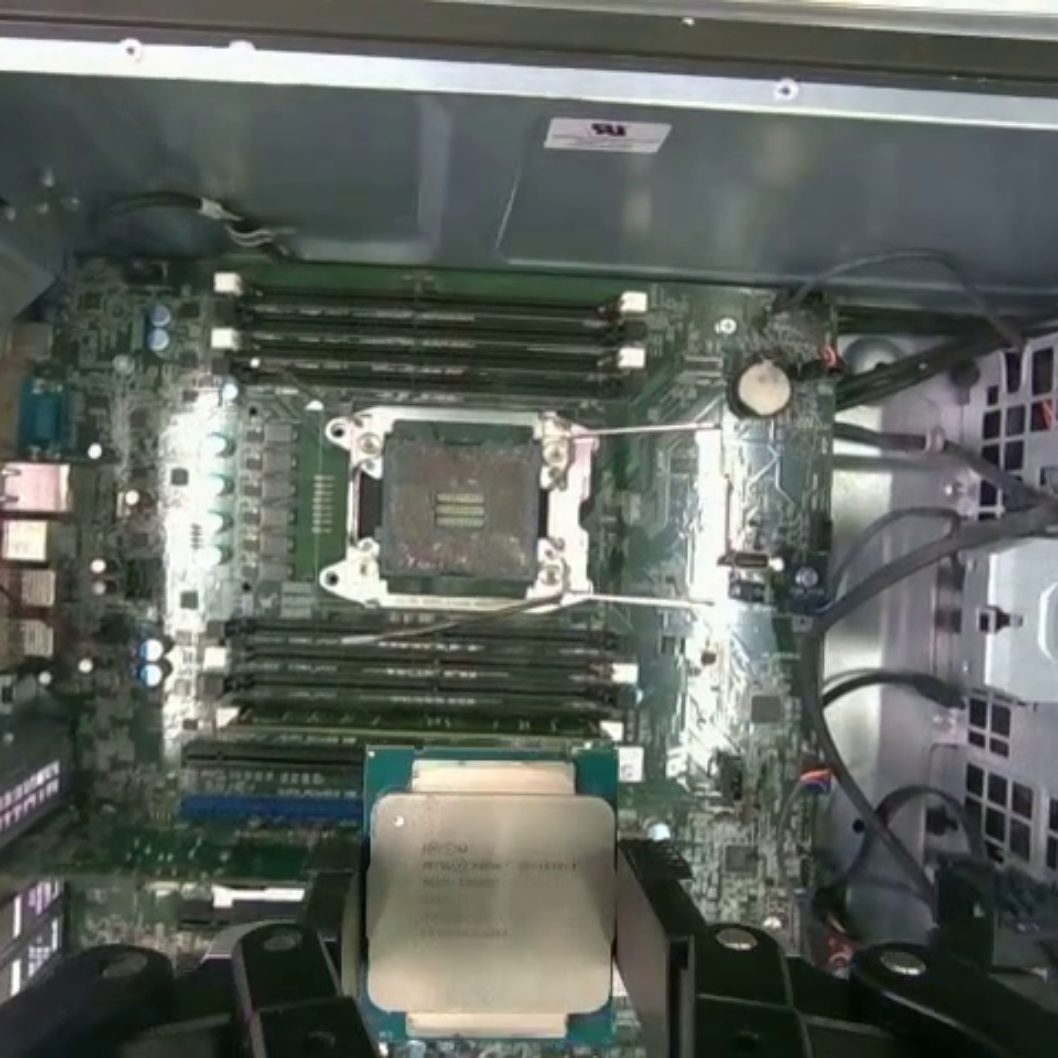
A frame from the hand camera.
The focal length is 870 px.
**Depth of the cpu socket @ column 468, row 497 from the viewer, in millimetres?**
I'd estimate 329 mm.

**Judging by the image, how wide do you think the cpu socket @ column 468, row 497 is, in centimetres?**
It measures about 8.6 cm.

